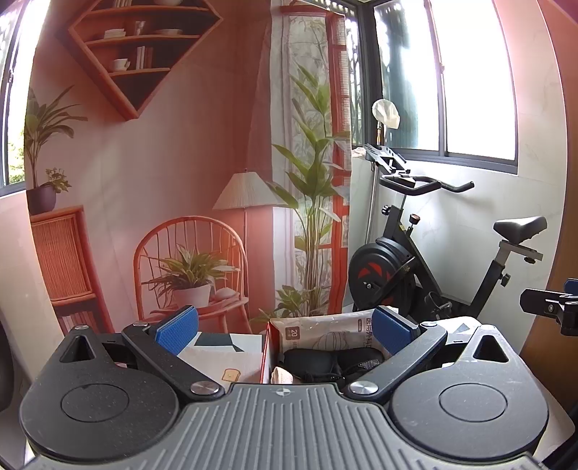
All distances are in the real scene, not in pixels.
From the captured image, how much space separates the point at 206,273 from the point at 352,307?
3.626 ft

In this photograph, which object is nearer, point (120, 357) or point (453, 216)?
point (120, 357)

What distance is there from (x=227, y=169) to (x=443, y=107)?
1.349m

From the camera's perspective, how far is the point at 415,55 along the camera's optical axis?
1.336m

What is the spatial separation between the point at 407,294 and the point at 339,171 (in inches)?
28.16

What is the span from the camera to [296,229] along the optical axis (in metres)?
1.084

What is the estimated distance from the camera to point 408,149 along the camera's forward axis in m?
1.584

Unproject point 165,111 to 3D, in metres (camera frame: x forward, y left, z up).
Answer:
(0.721, 0.380, 0.420)

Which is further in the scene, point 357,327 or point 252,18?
point 252,18

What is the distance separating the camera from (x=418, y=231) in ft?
4.886

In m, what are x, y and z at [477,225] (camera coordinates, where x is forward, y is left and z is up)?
(1.124, -0.988, 0.099)

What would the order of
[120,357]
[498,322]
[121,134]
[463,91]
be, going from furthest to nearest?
[463,91]
[498,322]
[121,134]
[120,357]

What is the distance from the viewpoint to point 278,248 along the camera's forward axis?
1067 millimetres

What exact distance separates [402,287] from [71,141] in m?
1.548

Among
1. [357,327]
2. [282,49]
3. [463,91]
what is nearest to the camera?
[357,327]

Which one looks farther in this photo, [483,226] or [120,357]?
[483,226]

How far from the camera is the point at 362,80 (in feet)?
5.500

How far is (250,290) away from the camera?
1.060m

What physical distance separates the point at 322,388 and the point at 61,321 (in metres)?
1.037

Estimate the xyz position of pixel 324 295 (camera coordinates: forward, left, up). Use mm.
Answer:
(1250, -185, -240)

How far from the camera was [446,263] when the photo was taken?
1.331 metres

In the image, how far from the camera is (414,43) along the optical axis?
1306 millimetres

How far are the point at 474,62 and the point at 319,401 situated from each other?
1815 mm
